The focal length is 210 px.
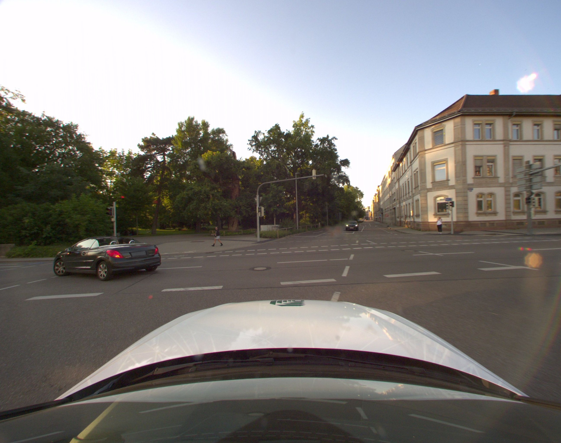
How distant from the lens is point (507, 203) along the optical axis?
71.6 ft

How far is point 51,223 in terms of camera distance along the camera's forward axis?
14680 mm

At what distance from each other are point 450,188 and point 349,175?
14103mm

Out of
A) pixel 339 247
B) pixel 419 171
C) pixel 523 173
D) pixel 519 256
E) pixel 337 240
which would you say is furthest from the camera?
pixel 419 171

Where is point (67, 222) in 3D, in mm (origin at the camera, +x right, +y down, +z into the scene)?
(-15668, 195, 15177)

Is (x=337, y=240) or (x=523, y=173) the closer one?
(x=337, y=240)

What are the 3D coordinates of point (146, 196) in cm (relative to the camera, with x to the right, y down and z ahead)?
(-2108, -354, 3215)

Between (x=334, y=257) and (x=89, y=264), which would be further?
(x=334, y=257)

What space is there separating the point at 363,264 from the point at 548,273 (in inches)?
182

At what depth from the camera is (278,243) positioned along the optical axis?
57.3 ft

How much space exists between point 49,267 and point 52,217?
7.45m

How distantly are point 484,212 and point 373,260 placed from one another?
865 inches

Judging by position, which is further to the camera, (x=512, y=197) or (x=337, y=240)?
(x=512, y=197)

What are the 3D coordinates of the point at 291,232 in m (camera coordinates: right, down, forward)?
(0.85, 1.45, 24.70)

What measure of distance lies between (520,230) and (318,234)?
19.6 metres

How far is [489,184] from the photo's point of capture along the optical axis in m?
21.7

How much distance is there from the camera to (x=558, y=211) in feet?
74.0

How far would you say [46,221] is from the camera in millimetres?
15430

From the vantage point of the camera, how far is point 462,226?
21.7 metres

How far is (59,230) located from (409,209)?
4069cm

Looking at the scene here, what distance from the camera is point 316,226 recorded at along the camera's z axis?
1630 inches

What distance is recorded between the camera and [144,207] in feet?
109

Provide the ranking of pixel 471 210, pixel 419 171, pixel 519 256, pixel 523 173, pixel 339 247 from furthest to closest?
pixel 419 171, pixel 471 210, pixel 523 173, pixel 339 247, pixel 519 256
